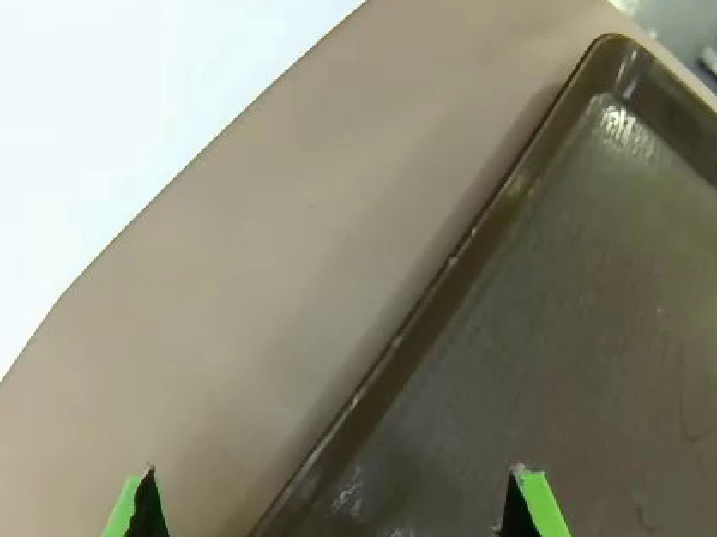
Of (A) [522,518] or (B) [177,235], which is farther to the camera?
(B) [177,235]

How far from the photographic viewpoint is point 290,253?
0.26m

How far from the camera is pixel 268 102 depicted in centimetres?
27.1

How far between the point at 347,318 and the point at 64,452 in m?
0.13

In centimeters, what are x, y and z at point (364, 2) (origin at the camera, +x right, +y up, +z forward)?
(0.4, 13.4, 29.4)

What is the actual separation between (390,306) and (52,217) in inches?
5.87

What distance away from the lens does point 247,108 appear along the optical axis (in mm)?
268

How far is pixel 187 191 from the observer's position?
0.834 ft

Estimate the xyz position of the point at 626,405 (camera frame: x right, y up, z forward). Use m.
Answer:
(0.125, -0.062, 0.265)

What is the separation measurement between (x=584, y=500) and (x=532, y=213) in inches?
5.20

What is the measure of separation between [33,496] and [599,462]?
244mm

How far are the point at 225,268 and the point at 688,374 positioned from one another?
0.23 metres

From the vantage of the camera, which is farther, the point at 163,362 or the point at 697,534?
the point at 697,534

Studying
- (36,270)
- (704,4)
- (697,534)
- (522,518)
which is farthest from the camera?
(704,4)

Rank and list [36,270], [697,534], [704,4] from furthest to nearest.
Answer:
1. [704,4]
2. [697,534]
3. [36,270]

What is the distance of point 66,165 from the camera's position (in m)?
0.25

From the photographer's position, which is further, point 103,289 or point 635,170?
point 635,170

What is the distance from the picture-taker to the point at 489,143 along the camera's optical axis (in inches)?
11.33

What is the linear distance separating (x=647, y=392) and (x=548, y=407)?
5.6 centimetres

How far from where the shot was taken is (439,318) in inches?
9.72

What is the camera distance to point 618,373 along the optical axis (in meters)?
0.27

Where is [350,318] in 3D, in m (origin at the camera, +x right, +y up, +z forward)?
(-0.003, -0.020, 0.255)

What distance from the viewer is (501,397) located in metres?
0.26
